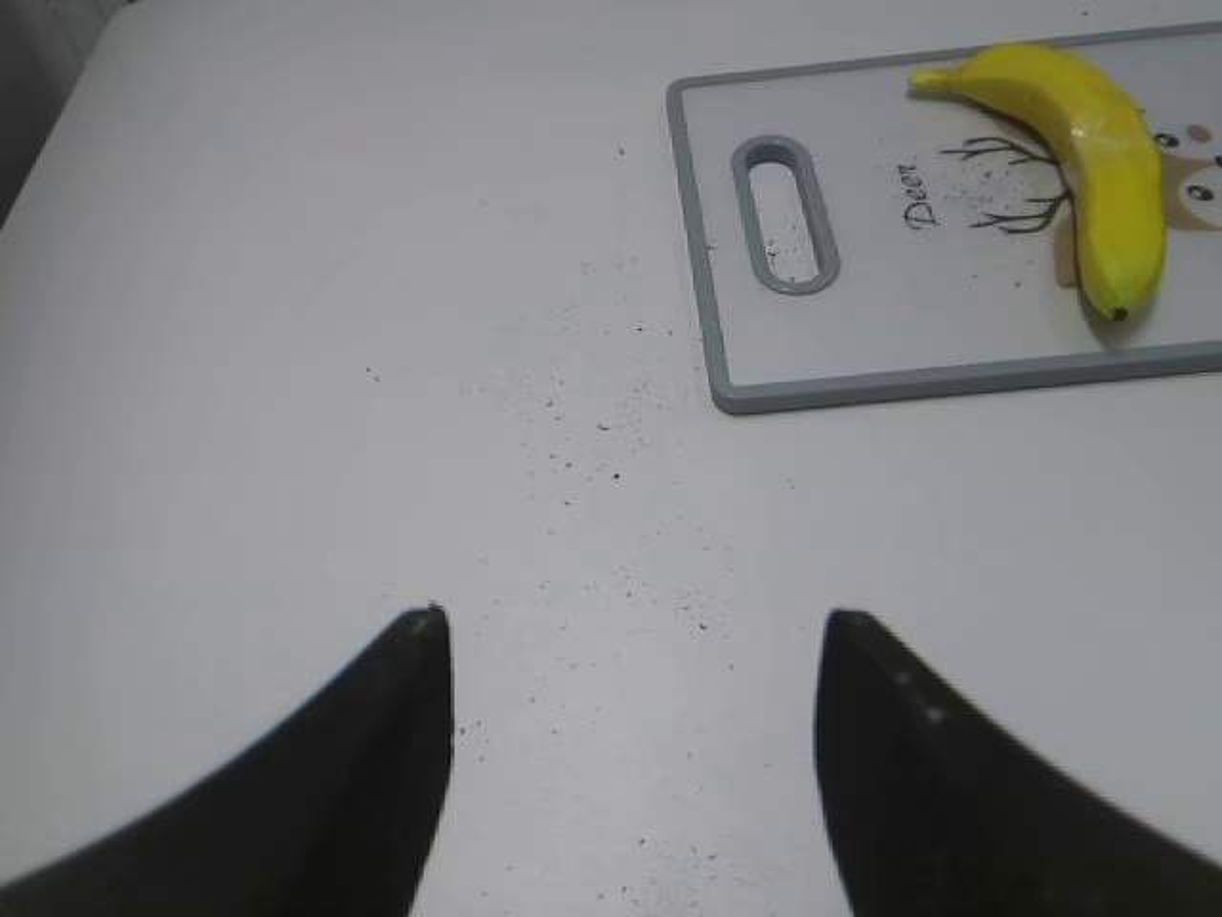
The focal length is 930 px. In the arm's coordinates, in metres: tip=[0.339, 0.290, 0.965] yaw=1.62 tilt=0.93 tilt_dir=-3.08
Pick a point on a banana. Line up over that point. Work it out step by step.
Banana: at (1045, 86)
Going straight down, the gripper lands at: (634, 899)
Error right in the picture: about 0.197 m
Error up in the picture: about 0.345 m
Picture right, in the arm's axes = (cos(yaw), sin(yaw)) = (cos(1.62), sin(1.62)) = (-0.049, 0.999)
Picture up, in the arm's axes = (-sin(yaw), cos(yaw)) = (-0.999, -0.049)
Move = error right * picture right + error up * picture up = 0.197 * (-0.049, 0.999) + 0.345 * (-0.999, -0.049) = (-0.354, 0.180) m
Goal = tip + move = (0.339, 0.290) + (-0.354, 0.180) = (-0.015, 0.470) m
Distance to move = sqrt((-0.354)^2 + 0.180^2) = 0.397 m
Already lined up (within 0.02 m)? 0.397 >= 0.02, so no
